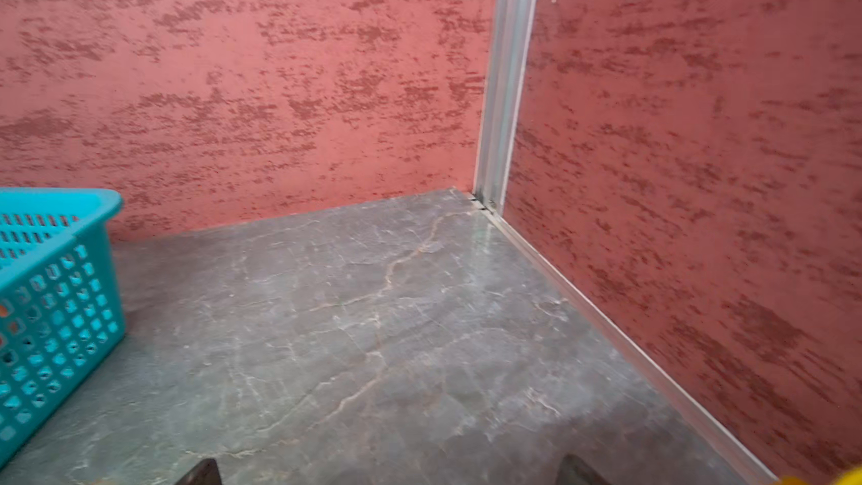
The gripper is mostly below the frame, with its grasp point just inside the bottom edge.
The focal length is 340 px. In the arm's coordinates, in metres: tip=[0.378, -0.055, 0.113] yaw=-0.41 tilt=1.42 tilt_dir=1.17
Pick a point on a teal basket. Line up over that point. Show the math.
Teal basket: at (0, 353)
Spot straight below the gripper: below the image
Error right in the image ≈ -0.224 m
Error up in the image ≈ 0.088 m
Image right, in the arm's axes = (cos(yaw), sin(yaw)) = (cos(-0.41), sin(-0.41)) = (0.917, -0.399)
Image up, in the arm's axes = (-sin(yaw), cos(yaw)) = (0.399, 0.917)
Move = error right × image right + error up × image up = -0.224 × (0.917, -0.399) + 0.088 × (0.399, 0.917) = (-0.170, 0.170) m
New position = tip + move = (0.378, -0.055) + (-0.170, 0.170) = (0.208, 0.115) m
Length of the move = √((-0.170)² + 0.170²) = 0.240 m
Already lined up (within 0.02 m)? 0.240 ≥ 0.02, so no
